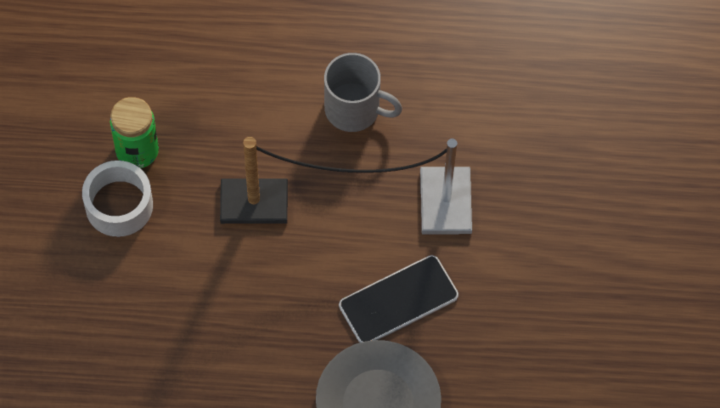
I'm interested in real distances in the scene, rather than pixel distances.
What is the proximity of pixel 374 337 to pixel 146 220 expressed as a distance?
0.363 metres

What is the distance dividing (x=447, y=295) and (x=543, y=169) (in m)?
0.241

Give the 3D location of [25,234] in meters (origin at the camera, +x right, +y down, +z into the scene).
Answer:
(-0.467, 0.042, 3.260)

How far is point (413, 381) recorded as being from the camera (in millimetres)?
3168

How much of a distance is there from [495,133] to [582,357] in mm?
359

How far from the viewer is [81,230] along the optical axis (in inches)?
128.47

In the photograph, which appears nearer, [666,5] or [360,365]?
[360,365]

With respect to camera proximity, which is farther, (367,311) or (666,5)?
(666,5)

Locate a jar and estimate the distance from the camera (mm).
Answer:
[134,132], 3201 mm

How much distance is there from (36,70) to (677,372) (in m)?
1.011

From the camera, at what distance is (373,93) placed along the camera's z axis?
325.5 cm

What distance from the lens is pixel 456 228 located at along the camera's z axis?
325.5 cm

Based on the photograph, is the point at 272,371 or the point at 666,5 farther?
the point at 666,5

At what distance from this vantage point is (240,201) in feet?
10.722

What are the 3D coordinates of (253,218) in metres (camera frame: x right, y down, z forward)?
(-0.149, 0.020, 3.258)

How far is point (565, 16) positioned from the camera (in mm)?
3413

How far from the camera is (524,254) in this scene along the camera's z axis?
3.255 meters

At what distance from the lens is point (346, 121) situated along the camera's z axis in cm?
330.2
